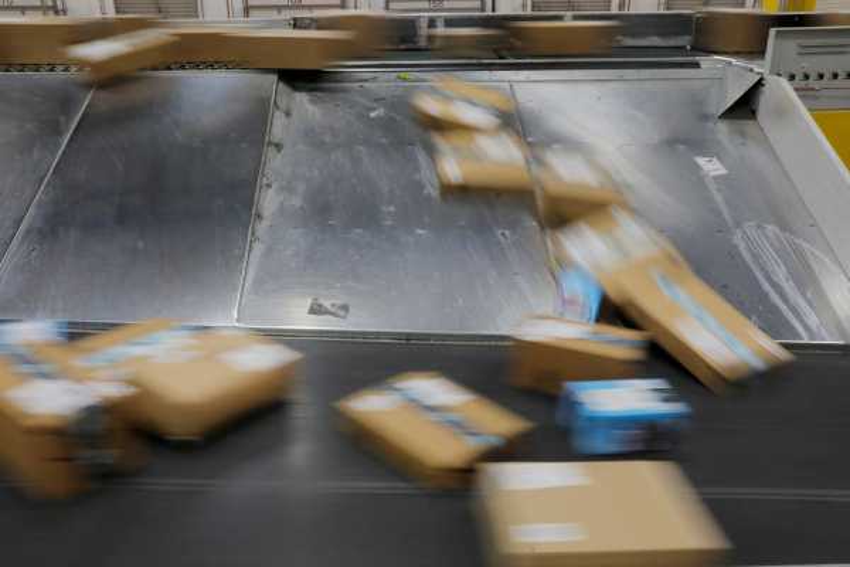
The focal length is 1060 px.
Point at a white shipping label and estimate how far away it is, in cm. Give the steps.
Pixel: (540, 475)
Opposite edges: (495, 475), (585, 475)
Span in the image = 585 - 495 = 90 px
Actual span ≈ 12.7 cm
Distance = focal length * actual span / span in the image = 1060 * 12.7 / 90 = 149.6 cm
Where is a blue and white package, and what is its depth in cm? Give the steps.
Pixel: (622, 416)
Opposite edges: (557, 414), (689, 416)
Span in the image = sqrt((689 - 557)^2 + (416 - 414)^2) = 132 px
Actual span ≈ 20.5 cm
Distance = focal length * actual span / span in the image = 1060 * 20.5 / 132 = 164.6 cm
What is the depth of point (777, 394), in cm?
184.4
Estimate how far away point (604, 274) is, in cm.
207.1
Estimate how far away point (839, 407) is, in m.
1.81
